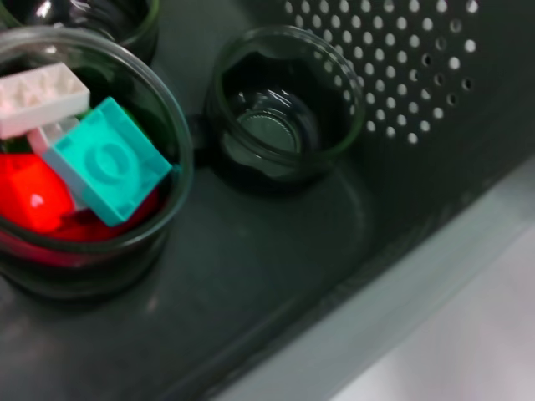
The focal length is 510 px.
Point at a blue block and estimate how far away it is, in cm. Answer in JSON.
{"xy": [109, 163], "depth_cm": 17.4}
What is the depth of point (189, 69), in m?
0.29
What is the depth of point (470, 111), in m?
0.21
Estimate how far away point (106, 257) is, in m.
0.16
